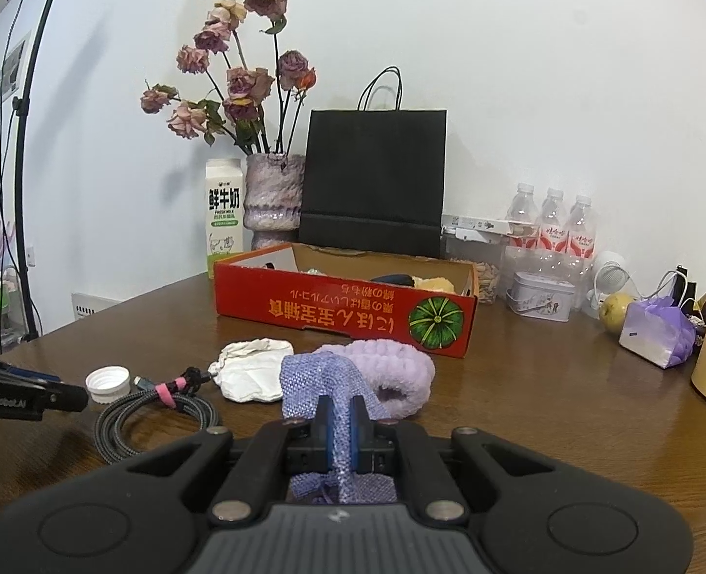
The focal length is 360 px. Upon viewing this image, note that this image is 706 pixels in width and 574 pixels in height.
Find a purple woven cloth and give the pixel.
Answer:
(320, 386)

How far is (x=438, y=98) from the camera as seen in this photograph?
63.9 cm

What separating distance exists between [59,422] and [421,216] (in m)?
0.561

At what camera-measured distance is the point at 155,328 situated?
1.321 ft

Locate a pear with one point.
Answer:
[615, 311]

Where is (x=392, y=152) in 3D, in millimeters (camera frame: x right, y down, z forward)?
(68, -227, 580)

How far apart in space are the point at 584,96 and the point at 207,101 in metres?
0.753

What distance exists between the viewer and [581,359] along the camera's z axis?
1.269 feet

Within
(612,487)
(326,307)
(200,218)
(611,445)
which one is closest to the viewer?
(612,487)

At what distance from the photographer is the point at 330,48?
2.177ft

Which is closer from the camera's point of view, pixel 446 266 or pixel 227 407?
pixel 227 407

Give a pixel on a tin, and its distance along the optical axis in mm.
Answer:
[542,296], 538 mm

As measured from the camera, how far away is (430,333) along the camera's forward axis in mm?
378

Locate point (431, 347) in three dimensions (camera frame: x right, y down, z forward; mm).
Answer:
(86, 64, 382)

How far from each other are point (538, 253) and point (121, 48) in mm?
1282

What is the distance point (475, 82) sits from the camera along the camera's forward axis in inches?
24.02

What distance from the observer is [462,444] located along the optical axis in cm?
7.9

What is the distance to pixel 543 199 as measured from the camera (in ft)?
2.056

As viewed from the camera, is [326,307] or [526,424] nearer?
[526,424]

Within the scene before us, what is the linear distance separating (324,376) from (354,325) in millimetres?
234
